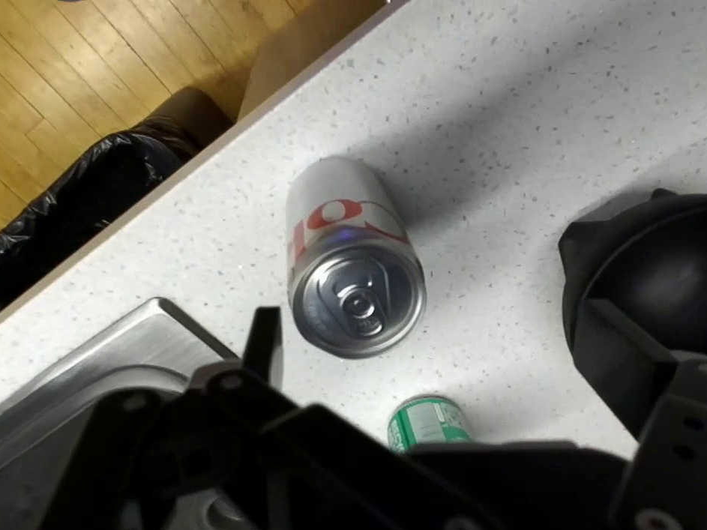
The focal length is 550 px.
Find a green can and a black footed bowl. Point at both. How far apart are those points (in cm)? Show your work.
Green can: at (430, 420), depth ≈ 35.7 cm
Black footed bowl: at (696, 277), depth ≈ 32.9 cm
Gap in the image plane ≈ 18.1 cm
Depth gap = 35.7 - 32.9 = 2.8 cm
Straight-line distance = √(gap in the image plane² + depth gap²) = √(18.1² + 2.8²) = 18.3 cm
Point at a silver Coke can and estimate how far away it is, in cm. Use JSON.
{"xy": [360, 299], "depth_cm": 21.6}
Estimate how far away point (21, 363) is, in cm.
34.5
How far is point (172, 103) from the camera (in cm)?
94.2
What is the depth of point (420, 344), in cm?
36.1
